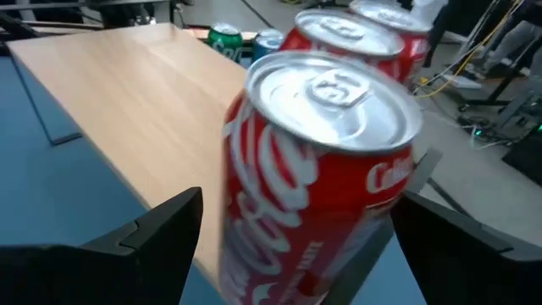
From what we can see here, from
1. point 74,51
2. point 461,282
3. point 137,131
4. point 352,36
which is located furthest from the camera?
point 74,51

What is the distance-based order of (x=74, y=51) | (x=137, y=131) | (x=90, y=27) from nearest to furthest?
(x=137, y=131) < (x=74, y=51) < (x=90, y=27)

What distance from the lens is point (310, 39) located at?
121 mm

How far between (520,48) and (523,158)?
1.31 metres

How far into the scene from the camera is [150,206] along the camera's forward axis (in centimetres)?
18.6

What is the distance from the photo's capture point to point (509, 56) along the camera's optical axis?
2820 millimetres

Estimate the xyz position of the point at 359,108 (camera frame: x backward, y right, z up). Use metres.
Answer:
(-0.080, 0.025, 0.013)

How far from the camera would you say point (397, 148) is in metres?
0.07

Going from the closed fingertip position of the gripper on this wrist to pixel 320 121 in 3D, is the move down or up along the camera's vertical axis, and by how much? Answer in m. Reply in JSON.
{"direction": "up", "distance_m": 0.027}

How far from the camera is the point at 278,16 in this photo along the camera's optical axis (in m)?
3.62

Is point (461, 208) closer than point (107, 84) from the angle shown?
No

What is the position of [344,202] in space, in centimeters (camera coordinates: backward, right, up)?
(-7.2, 1.9, -1.3)

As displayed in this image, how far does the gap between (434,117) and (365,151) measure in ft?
9.26

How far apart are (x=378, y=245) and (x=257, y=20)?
12.371 feet

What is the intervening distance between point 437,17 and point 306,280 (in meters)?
4.58

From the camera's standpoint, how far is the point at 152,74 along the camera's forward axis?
0.30m

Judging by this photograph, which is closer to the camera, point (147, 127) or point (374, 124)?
point (374, 124)

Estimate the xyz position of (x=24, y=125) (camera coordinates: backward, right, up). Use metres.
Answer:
(-0.402, -0.369, 0.042)

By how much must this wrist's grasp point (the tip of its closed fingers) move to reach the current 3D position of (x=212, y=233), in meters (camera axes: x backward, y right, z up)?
(-0.070, -0.050, -0.033)

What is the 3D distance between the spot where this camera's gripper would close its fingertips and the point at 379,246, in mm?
77

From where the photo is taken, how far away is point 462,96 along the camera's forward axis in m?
2.71

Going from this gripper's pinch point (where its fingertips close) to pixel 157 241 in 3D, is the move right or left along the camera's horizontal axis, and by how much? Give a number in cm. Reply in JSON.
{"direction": "left", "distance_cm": 4.0}

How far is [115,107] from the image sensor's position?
25.0 cm

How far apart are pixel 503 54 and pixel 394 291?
11.325 ft

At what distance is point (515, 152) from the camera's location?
2.15 meters

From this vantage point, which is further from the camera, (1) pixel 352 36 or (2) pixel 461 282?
(1) pixel 352 36

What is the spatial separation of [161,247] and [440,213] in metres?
0.08
